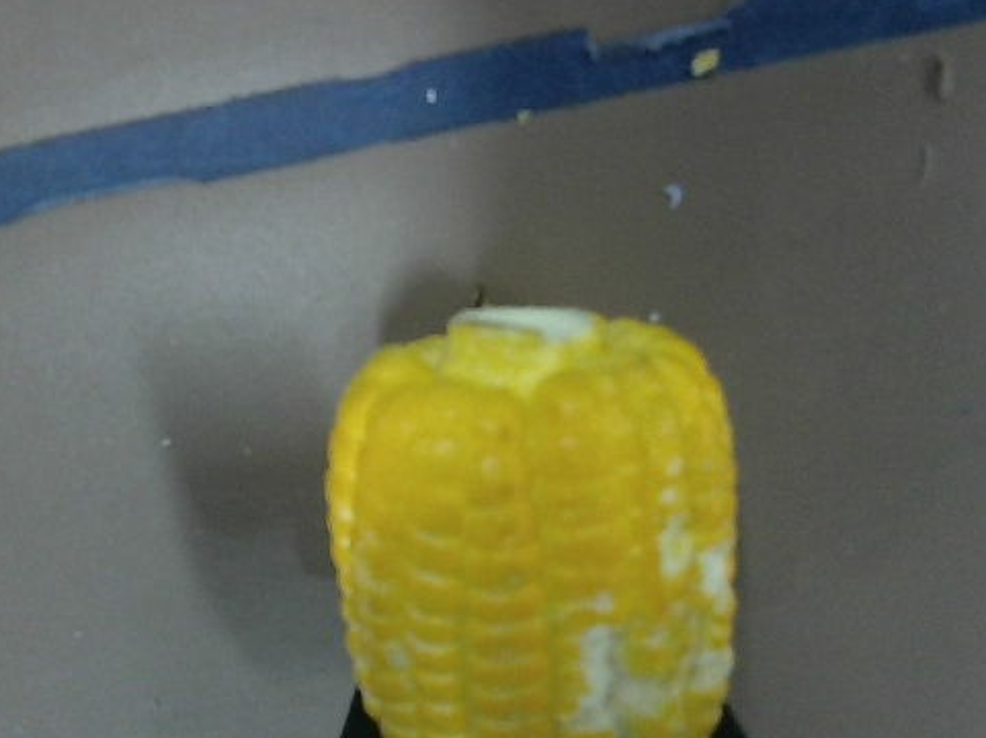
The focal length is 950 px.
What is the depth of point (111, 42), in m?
0.127
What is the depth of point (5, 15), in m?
0.125
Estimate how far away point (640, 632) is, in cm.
10.8
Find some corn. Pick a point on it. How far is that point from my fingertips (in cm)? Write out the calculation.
Where the fingertips would meet: pixel (528, 713), depth ≈ 16.0 cm
Corn: pixel (533, 472), depth ≈ 10.5 cm
Ahead = object depth - fingertip depth = 10.5 - 16.0 = -5.5 cm
Right of the fingertips ≈ -0.4 cm
Down from the fingertips ≈ -4.6 cm
Total distance = √(ahead² + right² + down²) = √((-5.5)² + (-0.4)² + (-4.6)²) = 7.2 cm
